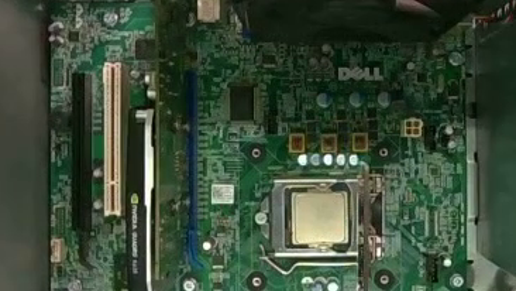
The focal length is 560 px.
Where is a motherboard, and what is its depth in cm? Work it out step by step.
Position in the image: (230, 164)
Opposite edges: (51, 195), (466, 204)
Span in pixels = sqrt((466 - 51)^2 + (204 - 195)^2) = 415 px
Actual span: about 24.4 cm
Distance from the camera = focal length * actual span / span in pixels = 560 * 24.4 / 415 = 32.9 cm
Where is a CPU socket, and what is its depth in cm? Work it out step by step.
Position in the image: (312, 209)
Opposite edges: (315, 178), (315, 257)
Span in pixels = 257 - 178 = 79 px
Actual span: about 4.6 cm
Distance from the camera = focal length * actual span / span in pixels = 560 * 4.6 / 79 = 32.6 cm
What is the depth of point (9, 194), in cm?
28.4
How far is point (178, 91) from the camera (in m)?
0.289
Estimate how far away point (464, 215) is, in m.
0.335
